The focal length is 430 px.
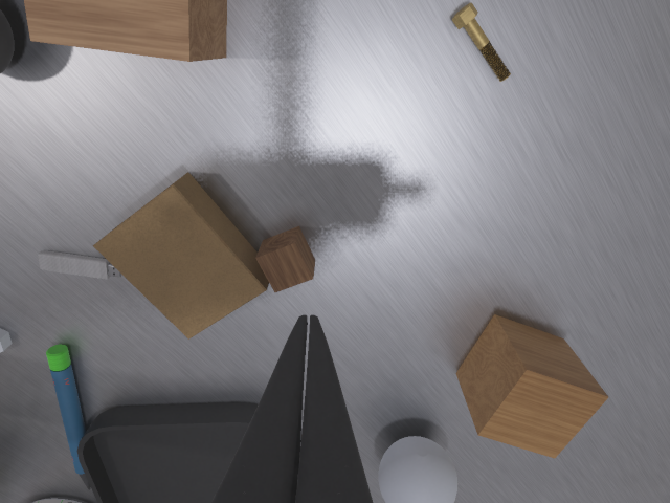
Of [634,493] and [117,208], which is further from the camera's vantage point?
[634,493]

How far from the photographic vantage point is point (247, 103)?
219 mm

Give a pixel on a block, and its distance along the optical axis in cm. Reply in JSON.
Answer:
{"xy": [286, 259], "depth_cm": 23.1}

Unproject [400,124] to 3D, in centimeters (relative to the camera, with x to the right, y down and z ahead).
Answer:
(3.4, -6.6, 22.3)

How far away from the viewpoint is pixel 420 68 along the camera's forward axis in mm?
211

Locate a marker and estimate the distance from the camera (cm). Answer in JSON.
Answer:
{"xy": [68, 401], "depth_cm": 29.3}

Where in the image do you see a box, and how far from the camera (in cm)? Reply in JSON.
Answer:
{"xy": [185, 257], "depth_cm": 22.9}

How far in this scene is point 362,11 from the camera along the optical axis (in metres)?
0.201

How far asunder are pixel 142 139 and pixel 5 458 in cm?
28.8

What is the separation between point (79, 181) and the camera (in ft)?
0.779

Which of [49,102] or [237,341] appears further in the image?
[237,341]

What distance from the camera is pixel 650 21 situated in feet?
0.661

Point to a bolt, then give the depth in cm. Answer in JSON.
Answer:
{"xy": [481, 40], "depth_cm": 19.9}

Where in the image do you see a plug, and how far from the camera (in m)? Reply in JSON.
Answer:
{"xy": [76, 265], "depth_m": 0.254}

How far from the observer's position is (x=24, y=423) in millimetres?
317

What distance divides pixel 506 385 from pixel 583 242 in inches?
3.72

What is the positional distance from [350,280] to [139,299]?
13.3 centimetres

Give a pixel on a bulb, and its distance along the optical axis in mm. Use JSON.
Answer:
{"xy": [417, 473], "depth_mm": 277}

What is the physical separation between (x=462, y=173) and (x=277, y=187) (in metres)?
0.101

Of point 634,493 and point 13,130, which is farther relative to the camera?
point 634,493

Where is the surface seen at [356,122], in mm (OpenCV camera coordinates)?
(11, -67, 222)

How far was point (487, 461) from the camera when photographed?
0.330 meters

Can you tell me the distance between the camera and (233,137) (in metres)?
0.226
